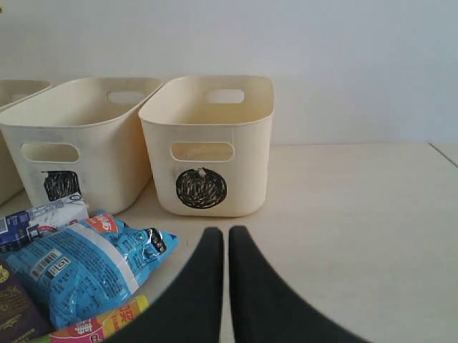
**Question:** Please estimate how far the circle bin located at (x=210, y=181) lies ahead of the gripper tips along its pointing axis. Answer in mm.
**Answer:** 313 mm

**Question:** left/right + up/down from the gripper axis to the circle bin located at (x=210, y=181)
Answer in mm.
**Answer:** left 18 mm and down 117 mm

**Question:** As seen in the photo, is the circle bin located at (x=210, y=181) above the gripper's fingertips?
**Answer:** yes

